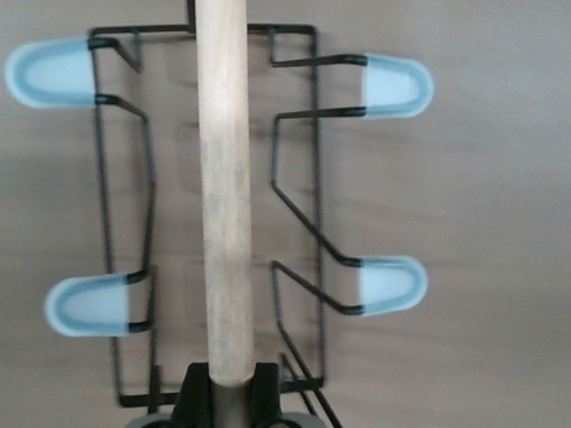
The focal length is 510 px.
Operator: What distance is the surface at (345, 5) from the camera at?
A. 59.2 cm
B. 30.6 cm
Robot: B. 30.6 cm
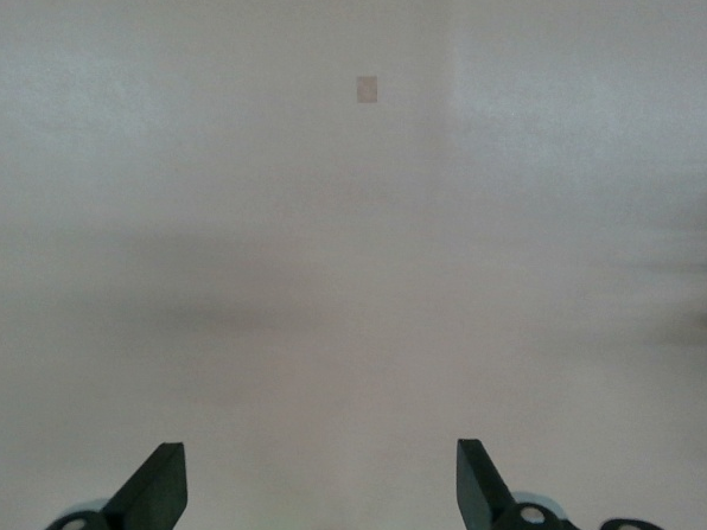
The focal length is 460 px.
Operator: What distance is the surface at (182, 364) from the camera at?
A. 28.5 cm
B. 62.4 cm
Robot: B. 62.4 cm
